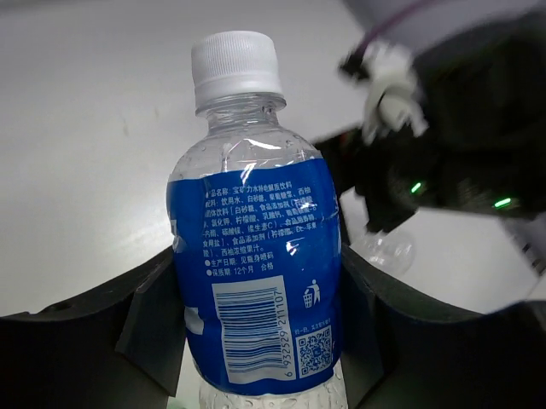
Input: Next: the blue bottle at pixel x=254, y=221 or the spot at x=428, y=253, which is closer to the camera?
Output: the blue bottle at pixel x=254, y=221
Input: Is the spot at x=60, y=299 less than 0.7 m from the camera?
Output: yes
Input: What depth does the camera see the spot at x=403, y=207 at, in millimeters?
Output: roughly 286 mm
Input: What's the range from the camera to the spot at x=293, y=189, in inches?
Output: roughly 3.8 in
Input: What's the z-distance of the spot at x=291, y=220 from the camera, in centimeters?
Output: roughly 9.5 cm
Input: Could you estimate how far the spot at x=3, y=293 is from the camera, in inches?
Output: roughly 12.2 in
